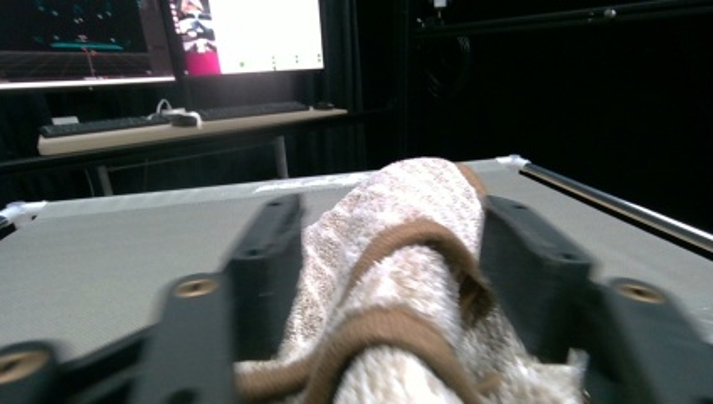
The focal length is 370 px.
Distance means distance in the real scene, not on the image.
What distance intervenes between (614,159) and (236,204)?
1.125 m

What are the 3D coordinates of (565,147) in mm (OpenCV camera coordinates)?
(661, -177, 1152)

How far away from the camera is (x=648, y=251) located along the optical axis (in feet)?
0.704

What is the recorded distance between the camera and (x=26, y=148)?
114.5 cm

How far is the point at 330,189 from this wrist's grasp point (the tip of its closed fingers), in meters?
0.225

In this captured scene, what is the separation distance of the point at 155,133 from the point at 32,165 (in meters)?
0.344

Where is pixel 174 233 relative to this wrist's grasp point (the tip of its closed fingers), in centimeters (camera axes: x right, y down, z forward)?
(-14.4, 1.5, 15.3)

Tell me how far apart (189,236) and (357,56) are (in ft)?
4.170

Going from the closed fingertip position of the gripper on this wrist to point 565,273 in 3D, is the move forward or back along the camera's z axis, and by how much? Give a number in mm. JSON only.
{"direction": "back", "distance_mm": 44}

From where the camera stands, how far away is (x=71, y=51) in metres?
1.189

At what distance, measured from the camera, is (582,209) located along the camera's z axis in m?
0.272

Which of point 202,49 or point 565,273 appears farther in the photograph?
point 202,49

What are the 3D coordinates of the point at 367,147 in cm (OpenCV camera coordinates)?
(4.2, -23.3, 153.1)

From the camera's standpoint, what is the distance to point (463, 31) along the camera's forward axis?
129.1 cm

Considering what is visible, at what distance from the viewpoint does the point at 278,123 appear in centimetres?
127.2

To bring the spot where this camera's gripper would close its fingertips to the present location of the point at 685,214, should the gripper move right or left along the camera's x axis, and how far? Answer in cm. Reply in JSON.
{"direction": "right", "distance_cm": 83.9}

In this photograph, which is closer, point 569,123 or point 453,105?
point 569,123

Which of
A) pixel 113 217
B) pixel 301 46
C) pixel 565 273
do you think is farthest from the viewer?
pixel 301 46

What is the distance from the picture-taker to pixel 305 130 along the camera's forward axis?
4.352 feet

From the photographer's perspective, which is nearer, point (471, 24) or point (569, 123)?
point (569, 123)

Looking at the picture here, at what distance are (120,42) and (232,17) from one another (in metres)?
0.420

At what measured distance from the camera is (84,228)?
0.910 ft

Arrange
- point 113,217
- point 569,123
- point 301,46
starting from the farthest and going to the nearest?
point 301,46
point 569,123
point 113,217

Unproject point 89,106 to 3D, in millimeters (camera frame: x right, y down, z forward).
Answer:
(-973, -350, 1319)

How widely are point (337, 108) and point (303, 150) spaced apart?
78.8 cm

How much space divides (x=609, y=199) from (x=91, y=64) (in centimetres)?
153.6

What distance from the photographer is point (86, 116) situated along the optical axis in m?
1.323
